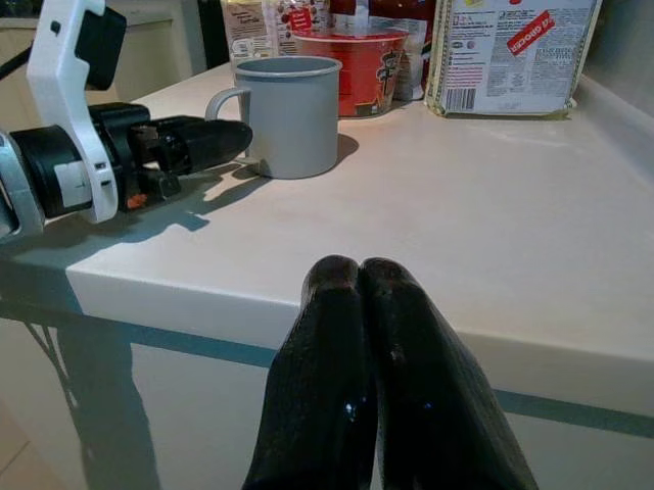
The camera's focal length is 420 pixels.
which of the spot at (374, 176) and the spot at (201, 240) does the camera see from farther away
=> The spot at (374, 176).
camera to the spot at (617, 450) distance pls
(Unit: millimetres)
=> ~213 mm.
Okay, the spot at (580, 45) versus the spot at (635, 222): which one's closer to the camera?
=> The spot at (635, 222).
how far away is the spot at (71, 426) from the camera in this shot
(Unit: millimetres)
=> ~354 mm.
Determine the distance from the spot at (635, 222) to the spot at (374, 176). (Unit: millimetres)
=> ~172 mm.
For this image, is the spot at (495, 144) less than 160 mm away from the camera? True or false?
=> False.
